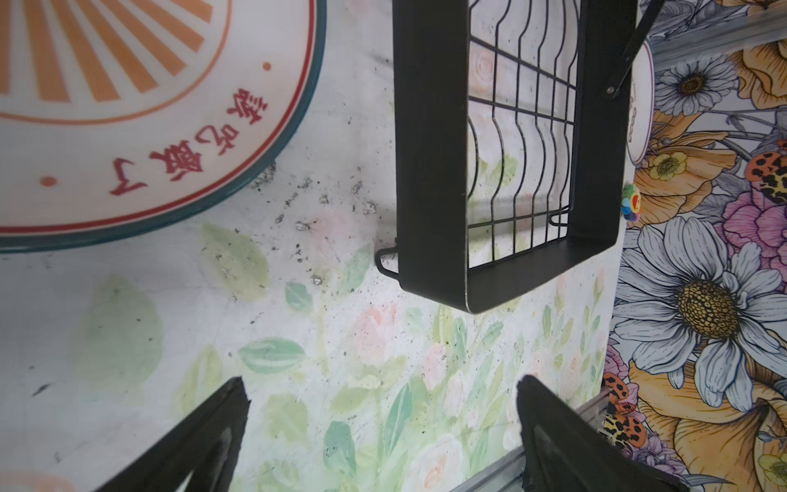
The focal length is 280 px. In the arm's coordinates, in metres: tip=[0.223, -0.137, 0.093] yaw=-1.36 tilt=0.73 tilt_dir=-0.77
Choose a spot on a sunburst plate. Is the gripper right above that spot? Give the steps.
Sunburst plate: at (127, 107)
Where the gripper would land: (294, 320)
Error right in the image ~ -0.065 m
Error up in the image ~ 0.098 m
Image right, in the arm's axes = (cos(yaw), sin(yaw)) = (cos(-1.36), sin(-1.36)) = (0.209, -0.978)
Image up, in the arm's axes = (-sin(yaw), cos(yaw)) = (0.978, 0.209)
Move = error right * image right + error up * image up = -0.065 * (0.209, -0.978) + 0.098 * (0.978, 0.209) = (0.082, 0.084) m
Goal = tip + move = (0.223, -0.137) + (0.082, 0.084) = (0.305, -0.053) m
Length of the move = sqrt(0.082**2 + 0.084**2) = 0.117 m
Lined up (within 0.02 m)? 0.117 >= 0.02, so no
